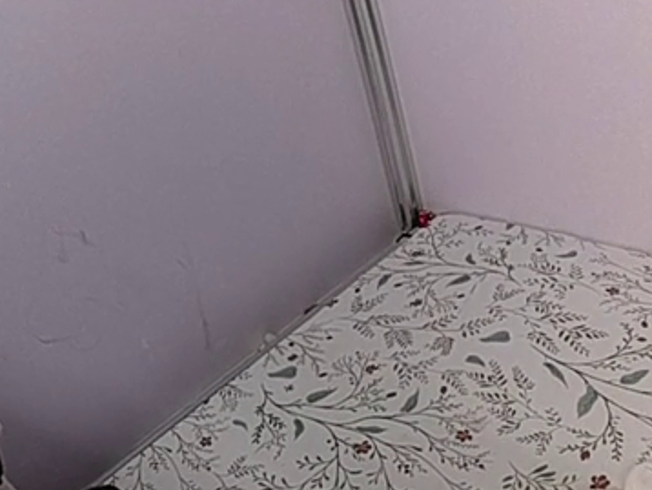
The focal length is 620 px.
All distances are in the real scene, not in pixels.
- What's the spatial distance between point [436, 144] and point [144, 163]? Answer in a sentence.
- As the crow flies, point [436, 144] to point [144, 163] is 39.5 cm.
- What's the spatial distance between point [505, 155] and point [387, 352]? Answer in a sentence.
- As the crow flies, point [505, 155] to point [387, 352] is 30.1 cm.
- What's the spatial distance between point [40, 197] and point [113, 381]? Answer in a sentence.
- As the crow flies, point [40, 197] to point [113, 381] is 22.0 cm.
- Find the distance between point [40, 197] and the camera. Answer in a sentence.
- Point [40, 197] has a depth from the camera of 56.2 cm.
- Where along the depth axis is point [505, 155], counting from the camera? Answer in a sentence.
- The z-distance from the camera to point [505, 155] is 75.6 cm.
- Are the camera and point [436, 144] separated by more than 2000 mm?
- No
